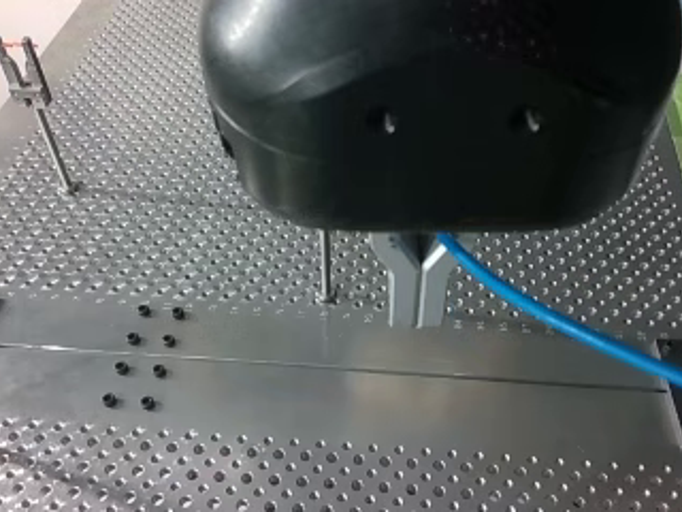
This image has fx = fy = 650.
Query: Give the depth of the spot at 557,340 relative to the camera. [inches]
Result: 21.9 inches
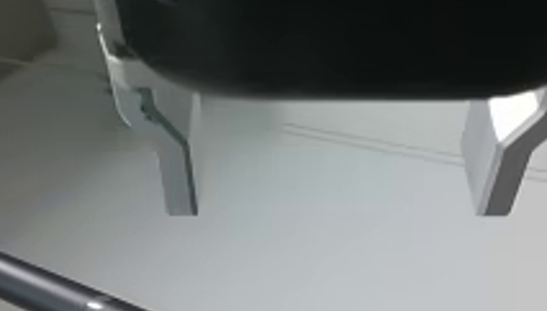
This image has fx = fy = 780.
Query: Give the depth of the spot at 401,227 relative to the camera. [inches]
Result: 61.2 inches
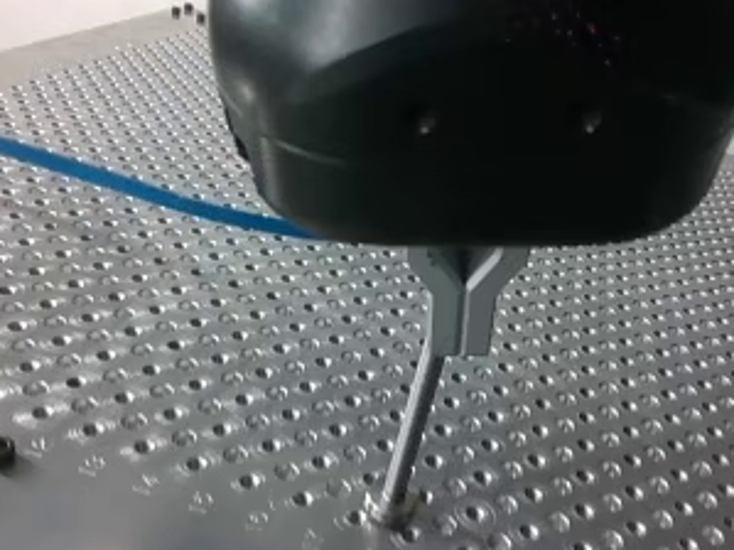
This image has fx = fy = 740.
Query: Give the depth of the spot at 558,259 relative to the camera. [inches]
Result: 18.8 inches
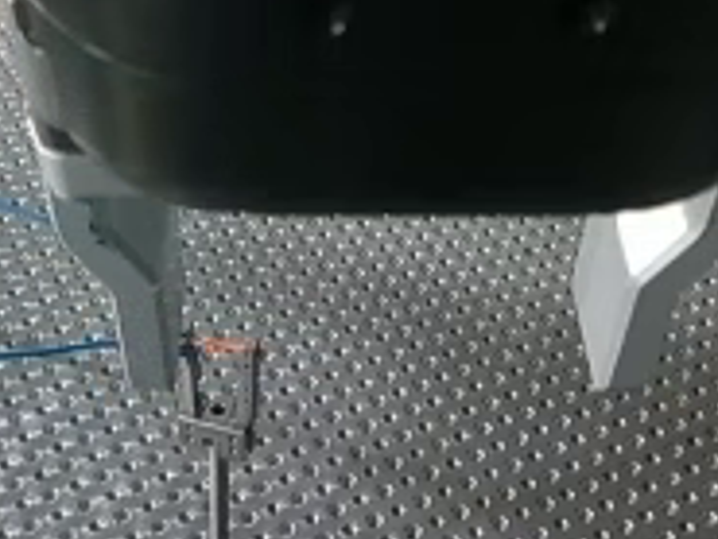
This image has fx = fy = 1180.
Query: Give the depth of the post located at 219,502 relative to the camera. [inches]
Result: 20.3 inches
